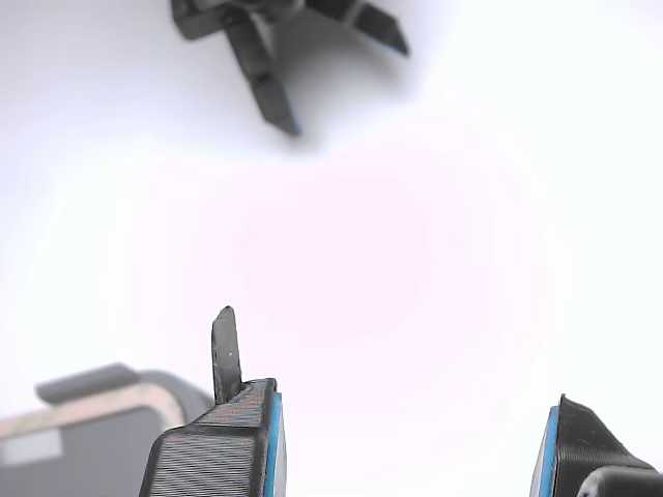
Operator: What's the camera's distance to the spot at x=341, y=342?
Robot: 38.7 centimeters.
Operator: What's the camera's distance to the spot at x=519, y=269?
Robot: 38.3 centimeters.
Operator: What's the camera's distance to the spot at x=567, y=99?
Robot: 41.4 centimeters.
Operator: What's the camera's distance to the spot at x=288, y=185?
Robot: 42.7 centimeters.
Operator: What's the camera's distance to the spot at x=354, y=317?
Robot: 39.1 centimeters.
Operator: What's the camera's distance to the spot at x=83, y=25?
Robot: 51.6 centimeters.
